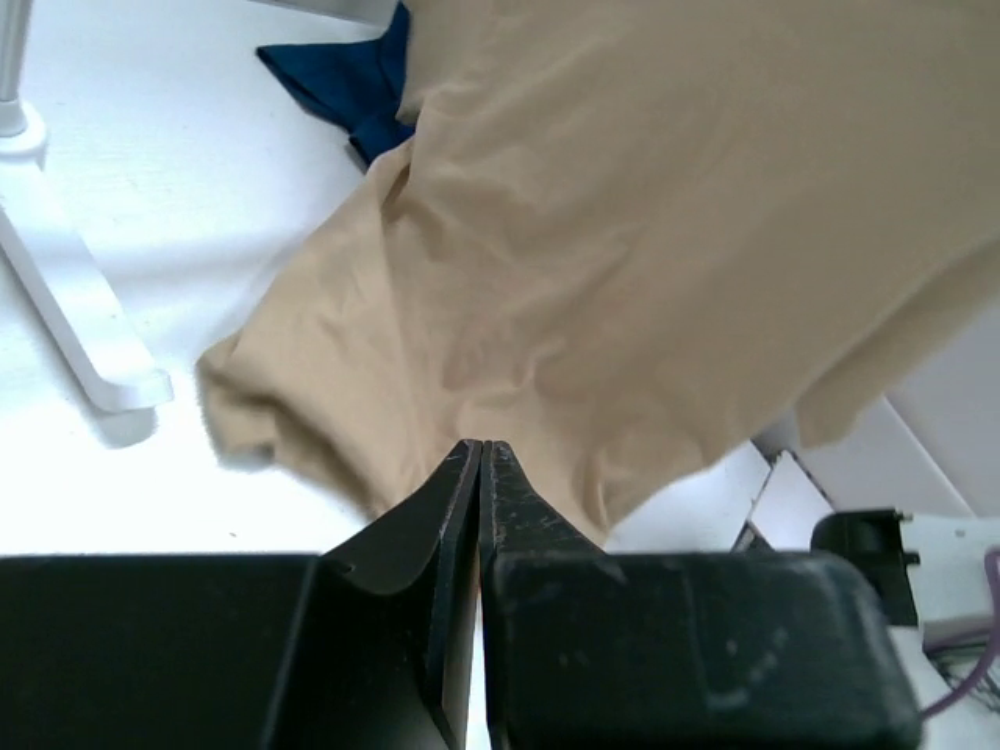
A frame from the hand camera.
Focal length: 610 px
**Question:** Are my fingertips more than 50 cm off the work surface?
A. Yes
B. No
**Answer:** B.

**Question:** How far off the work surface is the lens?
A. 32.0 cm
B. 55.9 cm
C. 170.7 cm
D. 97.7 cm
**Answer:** A.

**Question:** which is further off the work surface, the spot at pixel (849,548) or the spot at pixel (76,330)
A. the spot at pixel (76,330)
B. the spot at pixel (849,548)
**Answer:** B.

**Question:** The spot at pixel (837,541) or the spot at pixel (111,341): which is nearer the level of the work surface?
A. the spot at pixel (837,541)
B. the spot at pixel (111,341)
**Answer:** B.

